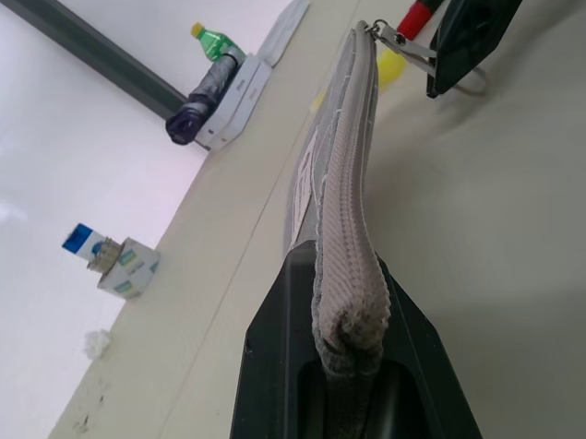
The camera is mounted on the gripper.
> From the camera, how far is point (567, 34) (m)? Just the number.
0.173
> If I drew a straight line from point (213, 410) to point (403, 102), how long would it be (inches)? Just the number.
9.7
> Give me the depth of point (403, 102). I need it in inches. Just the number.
10.0
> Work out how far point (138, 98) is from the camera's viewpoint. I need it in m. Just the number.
0.965
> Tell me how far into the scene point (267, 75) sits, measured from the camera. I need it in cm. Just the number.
66.6
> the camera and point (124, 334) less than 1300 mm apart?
Yes.
